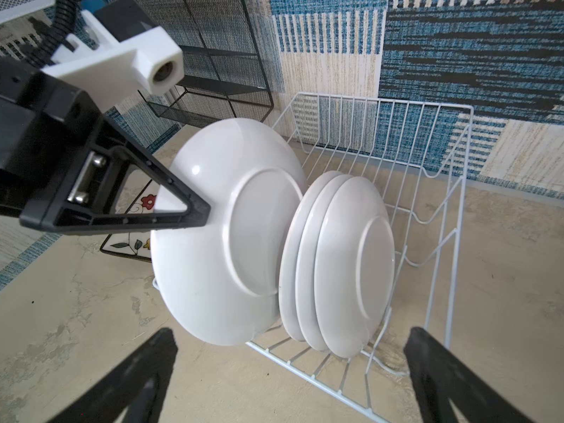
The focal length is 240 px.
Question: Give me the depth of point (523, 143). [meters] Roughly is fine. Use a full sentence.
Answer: The distance between the lens and point (523, 143) is 0.38 m.

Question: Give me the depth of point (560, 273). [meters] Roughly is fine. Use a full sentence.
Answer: The distance between the lens and point (560, 273) is 0.33 m.

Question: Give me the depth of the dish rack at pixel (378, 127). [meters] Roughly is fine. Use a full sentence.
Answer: The distance between the lens and the dish rack at pixel (378, 127) is 0.50 m.

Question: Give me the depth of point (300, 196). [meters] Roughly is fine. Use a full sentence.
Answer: The distance between the lens and point (300, 196) is 0.25 m.

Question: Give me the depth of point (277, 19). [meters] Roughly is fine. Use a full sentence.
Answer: The distance between the lens and point (277, 19) is 0.46 m.

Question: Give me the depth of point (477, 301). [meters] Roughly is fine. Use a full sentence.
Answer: The distance between the lens and point (477, 301) is 0.33 m.

